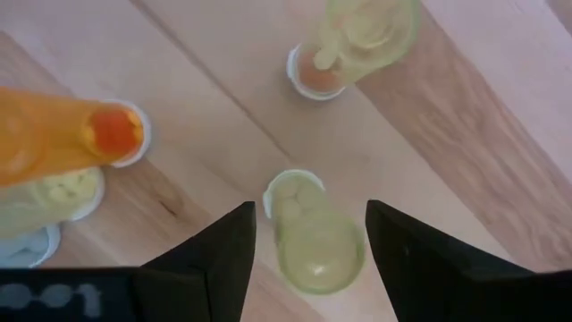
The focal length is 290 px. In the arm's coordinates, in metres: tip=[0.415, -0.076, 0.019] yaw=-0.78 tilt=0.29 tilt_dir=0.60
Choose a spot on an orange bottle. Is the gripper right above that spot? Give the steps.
Orange bottle: at (63, 143)
Spot straight below the gripper: (307, 202)
Offset right in the picture ≈ -0.069 m
Offset up in the picture ≈ 0.027 m
Picture right, in the arm's axes = (cos(yaw), sin(yaw)) = (cos(-0.78), sin(-0.78)) = (0.711, -0.703)
Picture up, in the arm's axes = (-sin(yaw), cos(yaw)) = (0.703, 0.711)
Move = offset right × picture right + offset up × picture up = -0.069 × (0.711, -0.703) + 0.027 × (0.703, 0.711) = (-0.030, 0.068) m
New position = tip + move = (0.415, -0.076) + (-0.030, 0.068) = (0.385, -0.008) m
Length of the move = √((-0.030)² + 0.068²) = 0.074 m
Lined up (within 0.02 m)? 0.074 ≥ 0.02, so no
